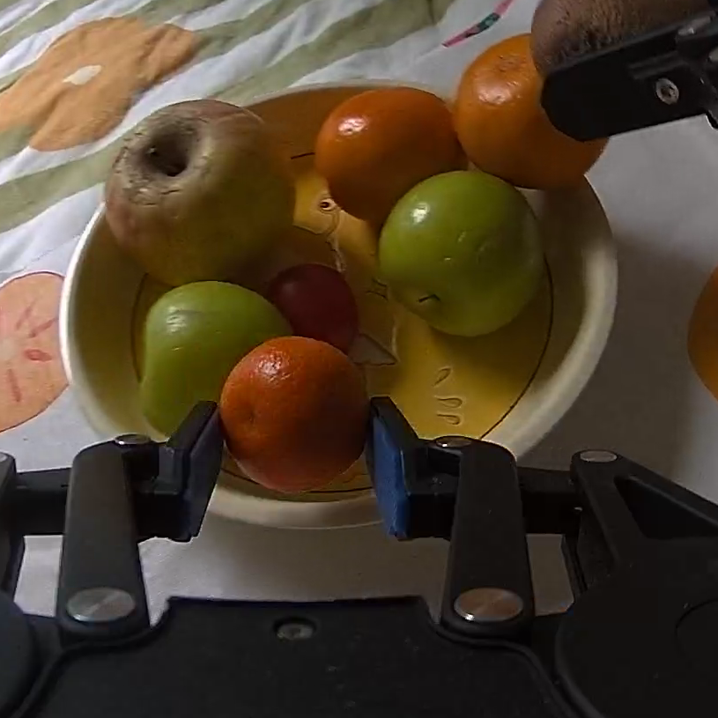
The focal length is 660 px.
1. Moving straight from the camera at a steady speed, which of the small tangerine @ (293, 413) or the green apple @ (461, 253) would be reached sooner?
the small tangerine
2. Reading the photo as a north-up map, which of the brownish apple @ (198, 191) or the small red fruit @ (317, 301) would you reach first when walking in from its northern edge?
the brownish apple
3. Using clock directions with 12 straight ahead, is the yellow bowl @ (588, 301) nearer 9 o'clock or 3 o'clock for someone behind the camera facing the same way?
3 o'clock
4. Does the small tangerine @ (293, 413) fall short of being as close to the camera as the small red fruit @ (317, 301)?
no
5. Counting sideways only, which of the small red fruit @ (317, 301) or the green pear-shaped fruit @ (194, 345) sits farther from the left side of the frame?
the small red fruit
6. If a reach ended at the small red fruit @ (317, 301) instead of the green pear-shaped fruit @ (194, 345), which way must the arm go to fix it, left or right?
left
